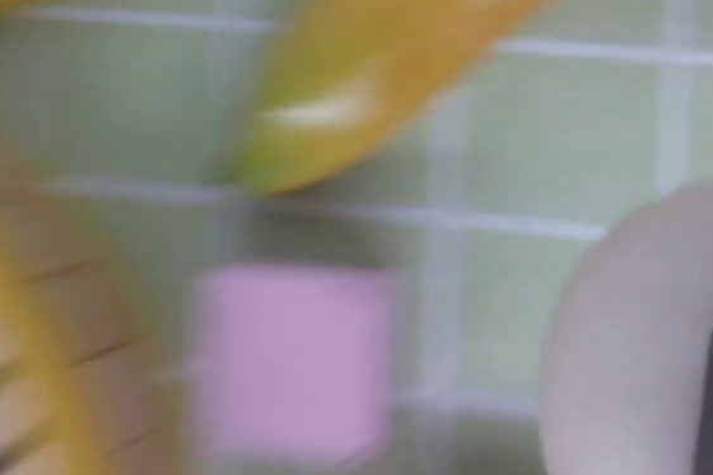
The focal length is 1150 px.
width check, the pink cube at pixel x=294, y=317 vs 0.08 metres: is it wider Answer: No
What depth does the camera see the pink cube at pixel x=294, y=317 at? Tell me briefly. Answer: The estimated depth of the pink cube at pixel x=294, y=317 from the camera is 226 millimetres.
